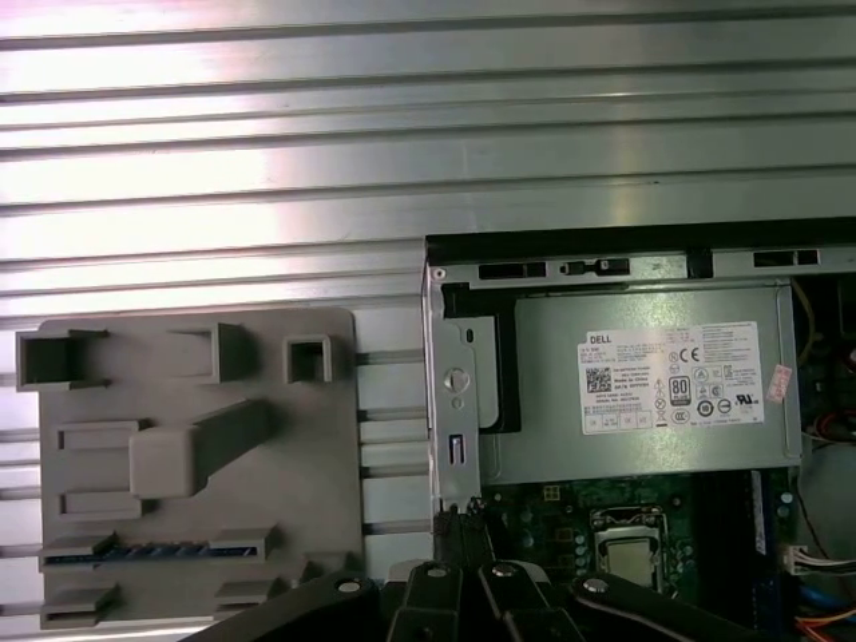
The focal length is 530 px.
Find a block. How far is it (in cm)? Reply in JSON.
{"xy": [309, 468], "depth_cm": 36.5}
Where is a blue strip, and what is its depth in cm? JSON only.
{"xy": [154, 549], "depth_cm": 35.1}
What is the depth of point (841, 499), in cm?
36.9
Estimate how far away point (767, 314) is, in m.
0.221
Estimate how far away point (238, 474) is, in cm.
36.4
